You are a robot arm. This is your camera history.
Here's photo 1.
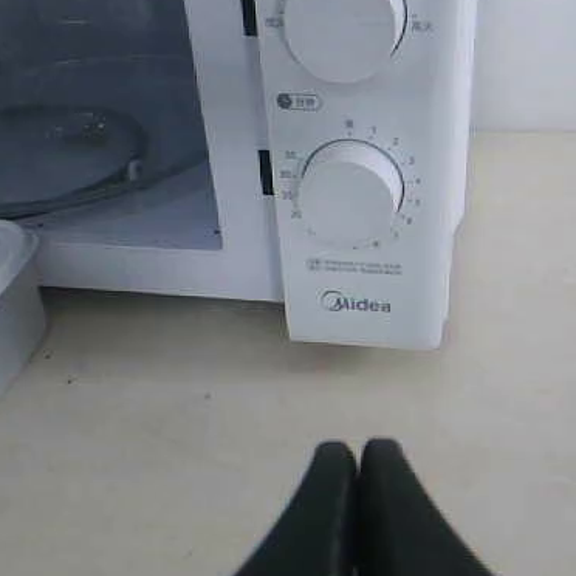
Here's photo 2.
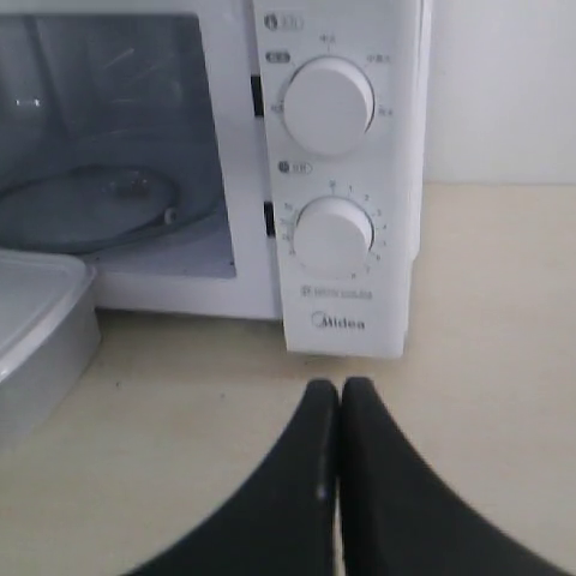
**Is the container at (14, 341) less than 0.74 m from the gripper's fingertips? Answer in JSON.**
{"result": true}

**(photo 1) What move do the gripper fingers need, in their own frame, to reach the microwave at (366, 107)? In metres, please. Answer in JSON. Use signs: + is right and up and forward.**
{"right_m": 0.004, "up_m": 0.034, "forward_m": 0.217}

